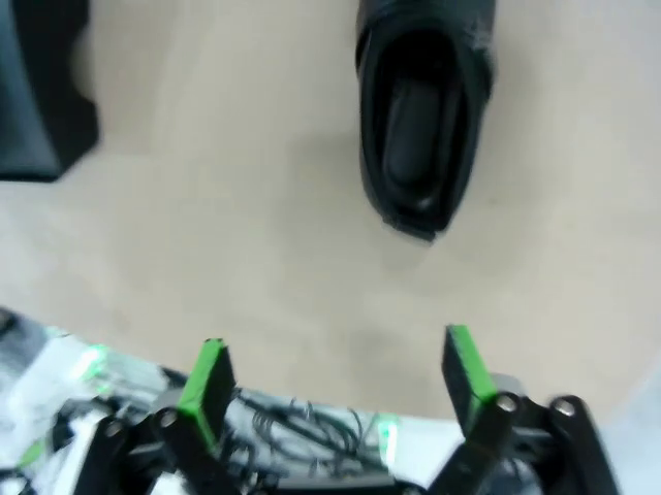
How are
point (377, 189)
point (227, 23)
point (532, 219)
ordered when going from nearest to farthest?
point (377, 189) < point (227, 23) < point (532, 219)

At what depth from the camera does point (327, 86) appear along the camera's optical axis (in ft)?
0.846

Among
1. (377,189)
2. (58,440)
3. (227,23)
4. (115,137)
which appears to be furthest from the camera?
(58,440)

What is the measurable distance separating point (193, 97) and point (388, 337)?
0.953ft

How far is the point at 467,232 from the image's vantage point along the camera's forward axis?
0.975ft

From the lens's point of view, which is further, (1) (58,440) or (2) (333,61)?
(1) (58,440)

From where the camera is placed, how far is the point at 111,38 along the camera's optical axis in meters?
0.255

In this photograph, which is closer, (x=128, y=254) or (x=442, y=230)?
(x=442, y=230)

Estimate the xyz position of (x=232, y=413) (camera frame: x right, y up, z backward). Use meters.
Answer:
(-0.217, -0.344, -0.767)

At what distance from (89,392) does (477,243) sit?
892 millimetres

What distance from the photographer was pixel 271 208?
1.047ft

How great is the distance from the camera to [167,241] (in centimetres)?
35.8

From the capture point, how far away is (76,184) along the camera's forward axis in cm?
34.2

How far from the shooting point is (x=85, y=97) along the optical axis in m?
0.287

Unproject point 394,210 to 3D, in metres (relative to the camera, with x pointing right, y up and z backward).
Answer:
(0.035, 0.026, -0.202)

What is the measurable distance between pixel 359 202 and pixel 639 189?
0.830 feet

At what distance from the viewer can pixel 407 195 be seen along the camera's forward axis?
198 mm

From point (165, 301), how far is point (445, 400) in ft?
1.147

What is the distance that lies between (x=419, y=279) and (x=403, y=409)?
196 mm

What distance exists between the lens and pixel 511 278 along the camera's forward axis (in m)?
0.311

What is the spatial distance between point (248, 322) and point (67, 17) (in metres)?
0.362

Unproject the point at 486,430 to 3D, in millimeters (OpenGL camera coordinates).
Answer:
(39, -43, -80)

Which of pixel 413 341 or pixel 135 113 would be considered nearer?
pixel 135 113
